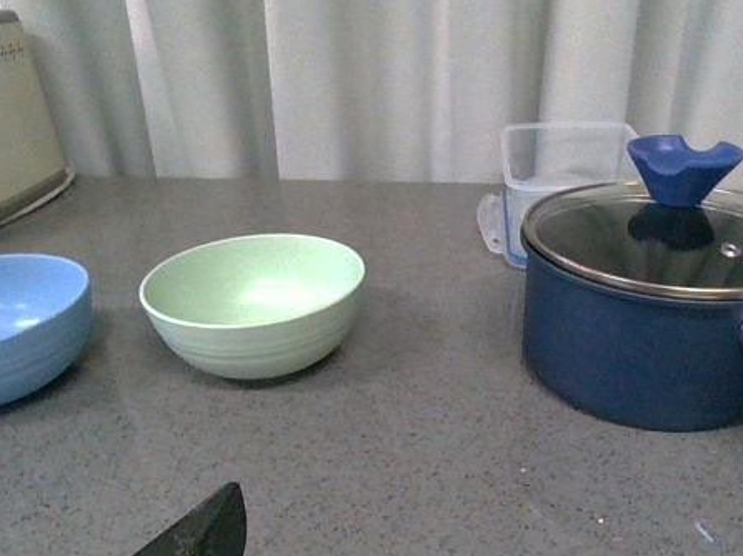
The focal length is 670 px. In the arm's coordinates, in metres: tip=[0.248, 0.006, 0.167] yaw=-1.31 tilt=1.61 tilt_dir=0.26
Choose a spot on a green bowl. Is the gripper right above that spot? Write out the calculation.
Green bowl: pixel (247, 307)
Where the gripper would land: below the picture
Offset right in the picture ≈ -0.157 m
Offset up in the picture ≈ 0.347 m
Picture right, in the arm's axes = (cos(yaw), sin(yaw)) = (cos(-1.31), sin(-1.31)) = (0.258, -0.966)
Picture up, in the arm's axes = (-sin(yaw), cos(yaw)) = (0.966, 0.258)
Move = offset right · picture right + offset up · picture up = -0.157 · (0.258, -0.966) + 0.347 · (0.966, 0.258) = (0.295, 0.241) m
New position = tip + move = (0.248, 0.006) + (0.295, 0.241) = (0.543, 0.247) m
Length of the move = √(0.295² + 0.241²) = 0.381 m
Lined up (within 0.02 m)? 0.381 ≥ 0.02, so no
